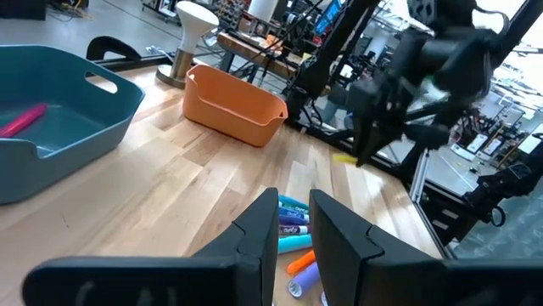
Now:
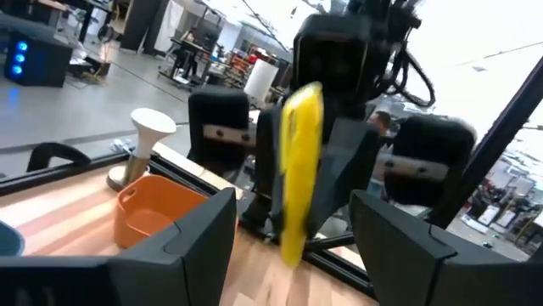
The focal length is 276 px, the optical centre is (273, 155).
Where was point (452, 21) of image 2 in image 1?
out of view
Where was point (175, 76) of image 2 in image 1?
[160, 9]
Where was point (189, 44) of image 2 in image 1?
out of view
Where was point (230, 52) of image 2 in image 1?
out of view
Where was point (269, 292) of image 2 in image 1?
[315, 164]
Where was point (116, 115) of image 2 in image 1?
hidden
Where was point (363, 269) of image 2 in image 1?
[382, 160]
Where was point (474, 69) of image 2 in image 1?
out of view
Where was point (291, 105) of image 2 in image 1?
moved
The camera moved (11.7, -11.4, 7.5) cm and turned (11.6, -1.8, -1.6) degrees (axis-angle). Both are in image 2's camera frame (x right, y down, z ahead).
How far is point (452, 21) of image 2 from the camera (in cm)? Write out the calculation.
Same point in image 1: out of view, so can't triangulate
Depth by eye ≈ 337.9 cm
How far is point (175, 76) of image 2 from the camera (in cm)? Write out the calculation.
Same point in image 1: (160, 9)
Lens distortion: small
Without the rotation = (160, 9) rotated by (-11.6, 1.8, 1.6) degrees = (182, 73)
Parallax in x = 182 - 175 = 7 px, too small to triangulate
Depth by eye ≈ 531.3 cm
